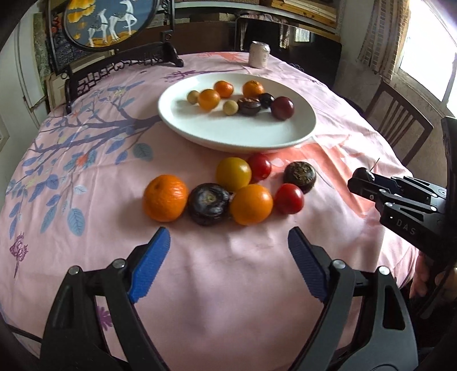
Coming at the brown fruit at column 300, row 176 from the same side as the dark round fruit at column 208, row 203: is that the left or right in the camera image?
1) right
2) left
2
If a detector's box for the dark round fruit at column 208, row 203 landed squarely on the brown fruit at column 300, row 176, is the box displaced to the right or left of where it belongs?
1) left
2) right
2
